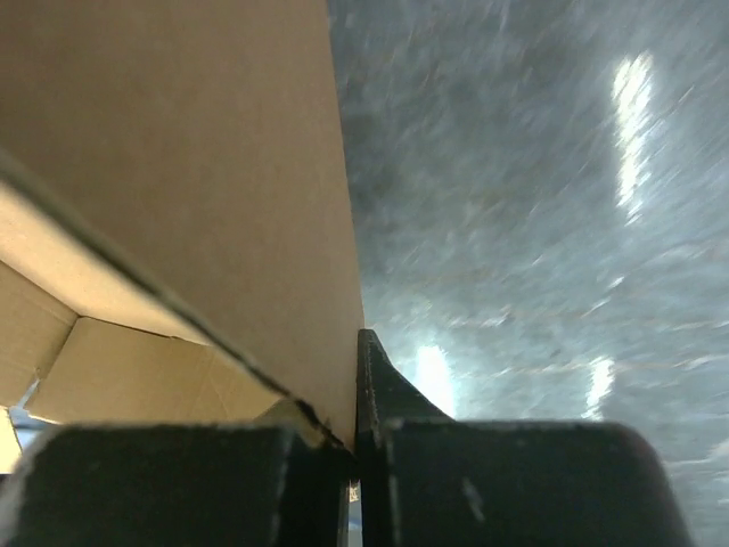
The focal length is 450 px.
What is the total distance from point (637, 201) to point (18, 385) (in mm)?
325

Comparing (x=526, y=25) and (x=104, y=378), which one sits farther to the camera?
(x=104, y=378)

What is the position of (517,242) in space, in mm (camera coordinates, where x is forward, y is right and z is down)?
(227, 79, -17)

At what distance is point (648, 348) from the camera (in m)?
0.229

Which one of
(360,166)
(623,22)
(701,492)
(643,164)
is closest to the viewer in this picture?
(623,22)

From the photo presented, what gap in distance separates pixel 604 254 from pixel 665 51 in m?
0.088

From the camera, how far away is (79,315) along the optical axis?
0.266 m

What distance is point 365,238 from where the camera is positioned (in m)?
0.260

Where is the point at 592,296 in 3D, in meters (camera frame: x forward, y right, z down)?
(0.226, 0.118, 0.011)

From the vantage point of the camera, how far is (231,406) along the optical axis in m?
0.235

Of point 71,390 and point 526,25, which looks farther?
point 71,390

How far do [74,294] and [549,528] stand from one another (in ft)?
0.890

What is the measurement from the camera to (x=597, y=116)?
7.30 inches

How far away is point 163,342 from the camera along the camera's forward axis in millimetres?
255

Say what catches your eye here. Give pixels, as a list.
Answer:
- cardboard wall (206, 149)

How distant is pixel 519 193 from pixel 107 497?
0.698 ft

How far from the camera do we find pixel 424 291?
26.3 cm

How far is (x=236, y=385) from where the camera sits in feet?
0.787
